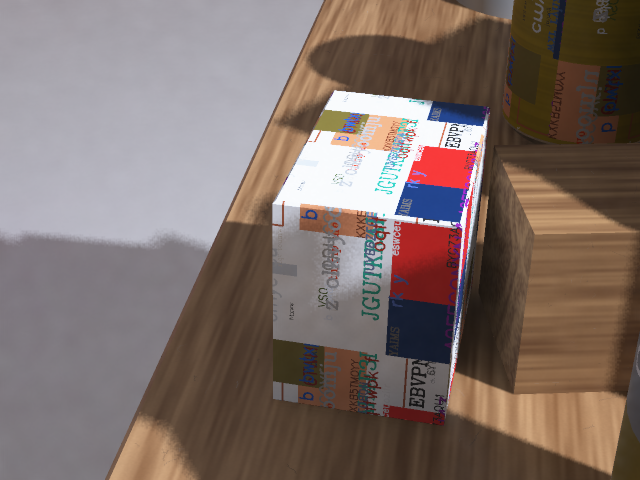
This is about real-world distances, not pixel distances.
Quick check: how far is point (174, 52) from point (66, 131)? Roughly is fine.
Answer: about 48 cm
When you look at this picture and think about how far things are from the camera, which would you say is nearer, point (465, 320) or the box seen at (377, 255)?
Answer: the box seen at (377, 255)
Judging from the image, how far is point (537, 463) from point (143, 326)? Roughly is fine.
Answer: about 150 cm
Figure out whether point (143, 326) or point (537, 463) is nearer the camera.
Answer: point (537, 463)
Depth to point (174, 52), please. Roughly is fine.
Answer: about 276 cm
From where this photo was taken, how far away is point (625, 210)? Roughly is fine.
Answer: about 33 cm
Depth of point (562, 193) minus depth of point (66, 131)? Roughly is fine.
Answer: about -204 cm
